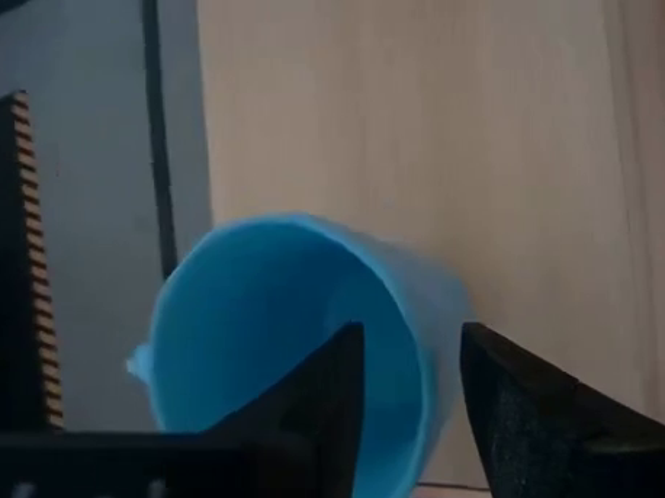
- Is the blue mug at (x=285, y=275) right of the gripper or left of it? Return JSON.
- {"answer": "left"}
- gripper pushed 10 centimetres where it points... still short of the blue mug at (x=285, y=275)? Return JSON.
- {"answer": false}
